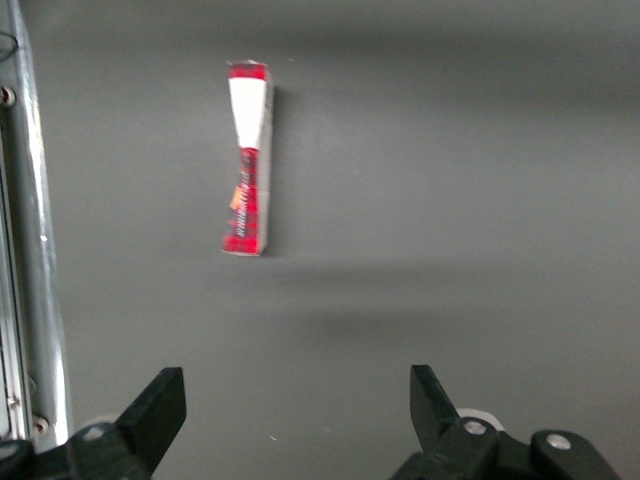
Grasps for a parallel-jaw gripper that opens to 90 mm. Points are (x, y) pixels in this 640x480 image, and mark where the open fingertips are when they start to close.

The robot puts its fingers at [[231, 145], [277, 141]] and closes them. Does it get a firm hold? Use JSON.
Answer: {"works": true}

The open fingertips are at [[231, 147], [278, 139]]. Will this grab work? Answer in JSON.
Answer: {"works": true}

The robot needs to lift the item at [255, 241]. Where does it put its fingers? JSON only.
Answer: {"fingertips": [[237, 162], [270, 164]]}

